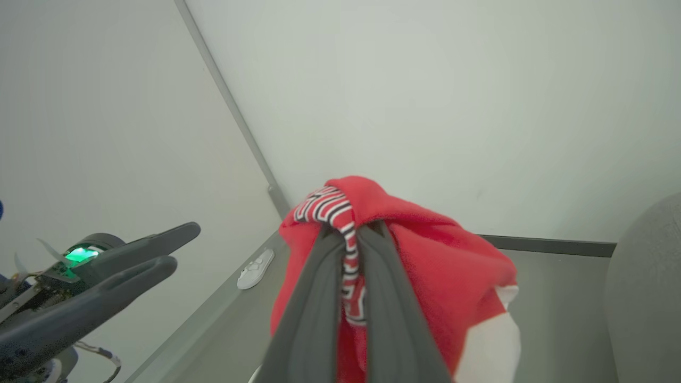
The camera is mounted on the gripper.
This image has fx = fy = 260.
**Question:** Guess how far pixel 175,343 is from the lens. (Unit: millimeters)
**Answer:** about 707 mm

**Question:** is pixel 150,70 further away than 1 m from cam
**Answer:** no

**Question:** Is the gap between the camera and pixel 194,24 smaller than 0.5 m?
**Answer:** no

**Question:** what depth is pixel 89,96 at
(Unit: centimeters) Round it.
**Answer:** about 56 cm

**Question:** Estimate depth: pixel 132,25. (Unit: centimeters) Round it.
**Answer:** about 61 cm

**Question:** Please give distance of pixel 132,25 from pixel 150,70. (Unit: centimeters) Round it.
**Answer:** about 11 cm

